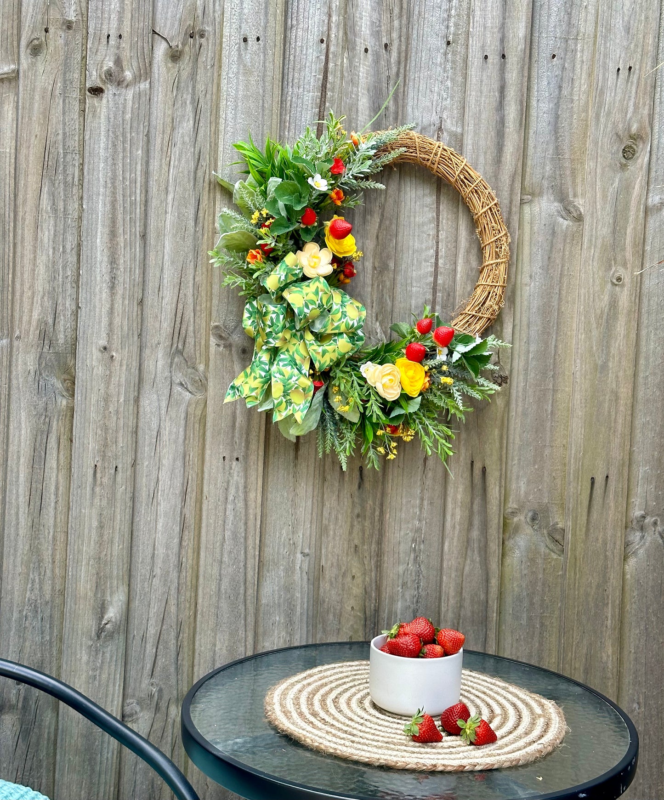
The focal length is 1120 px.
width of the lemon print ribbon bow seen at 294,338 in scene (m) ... 0.212
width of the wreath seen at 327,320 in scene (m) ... 0.405
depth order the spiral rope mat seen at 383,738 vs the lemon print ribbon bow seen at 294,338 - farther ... lemon print ribbon bow
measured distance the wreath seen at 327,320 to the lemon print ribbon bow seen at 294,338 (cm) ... 5.6
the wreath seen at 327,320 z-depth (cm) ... 163.8
